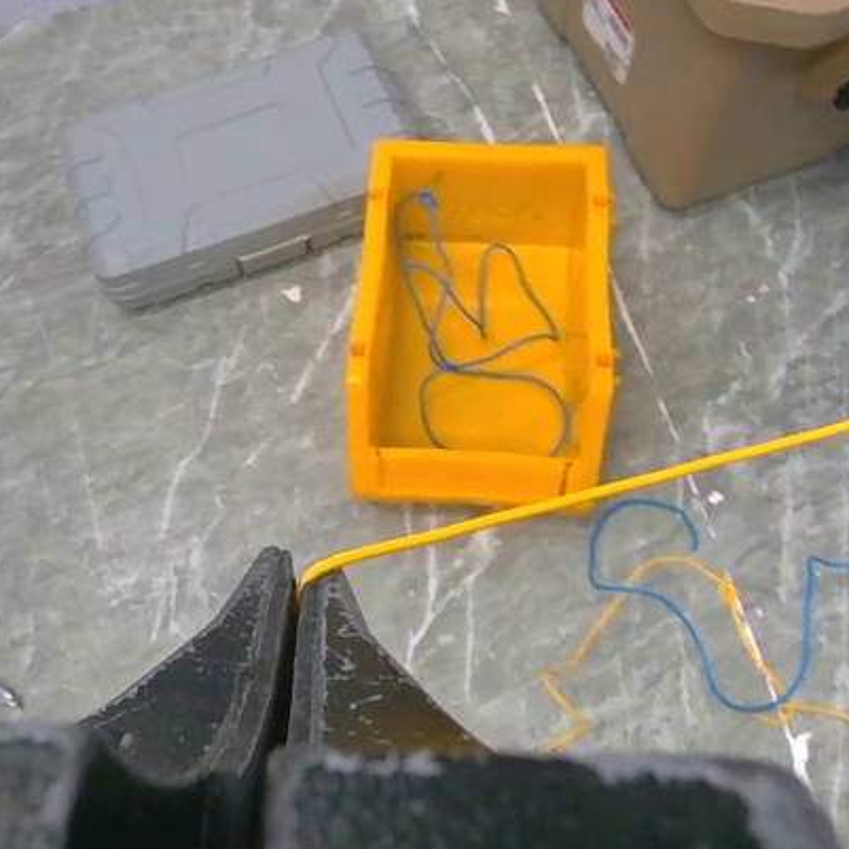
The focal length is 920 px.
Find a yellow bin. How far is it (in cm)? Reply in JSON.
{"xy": [479, 367], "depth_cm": 50.6}
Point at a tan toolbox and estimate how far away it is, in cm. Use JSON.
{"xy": [765, 53], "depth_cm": 40.3}
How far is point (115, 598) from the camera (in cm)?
48.1
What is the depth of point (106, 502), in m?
0.500
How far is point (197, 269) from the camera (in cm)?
51.7
